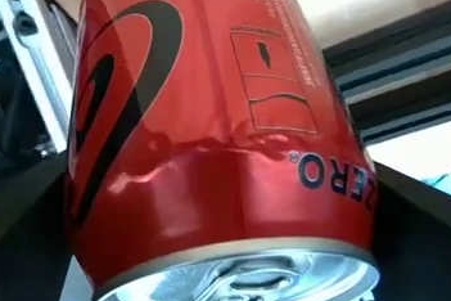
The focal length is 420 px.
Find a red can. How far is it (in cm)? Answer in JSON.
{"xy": [215, 108], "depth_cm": 7.3}
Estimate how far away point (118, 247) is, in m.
0.07
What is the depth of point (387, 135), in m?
0.22
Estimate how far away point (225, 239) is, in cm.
6.4
